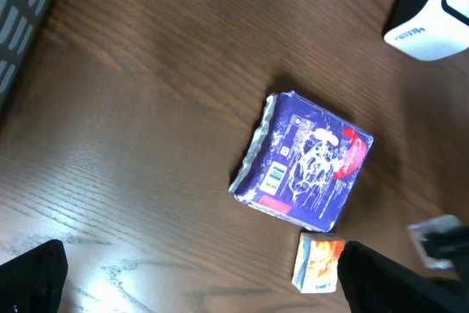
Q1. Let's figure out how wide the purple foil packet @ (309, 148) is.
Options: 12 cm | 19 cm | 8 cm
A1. 12 cm

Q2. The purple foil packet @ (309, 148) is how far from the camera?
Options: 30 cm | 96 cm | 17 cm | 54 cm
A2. 30 cm

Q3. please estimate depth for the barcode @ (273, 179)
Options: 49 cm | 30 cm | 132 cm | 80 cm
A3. 30 cm

